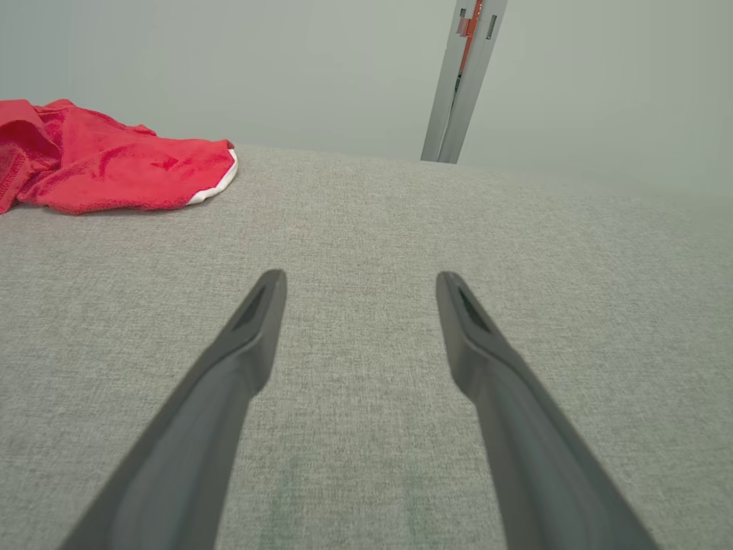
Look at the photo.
I need the depth offset of pixel (727, 373) relative to pixel (41, 410), please.
6.8 cm
Depth estimate for the metal post at (460, 79), please.
64.3 cm
What distance is pixel (715, 371) from the camera at?
22.0 cm
i need the depth for pixel (600, 386)
20.0 cm
